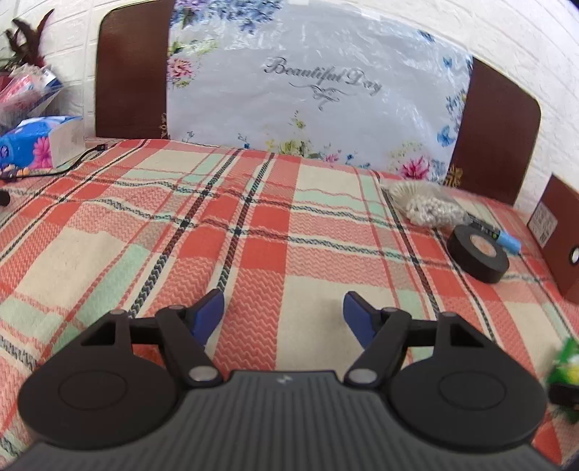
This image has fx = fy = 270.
The depth at the dark brown wooden headboard at (495,130) is 13.2 inches.
The real-world distance between the plastic-wrapped floral pillow at (307,83) and the dark brown wooden headboard at (495,130) is approximately 13.4 inches.
The nearer to the camera, of the surface at (359,282) and the plastic-wrapped floral pillow at (307,83), is the surface at (359,282).
As for the surface at (153,62) and the surface at (414,192), the farther away is the surface at (153,62).
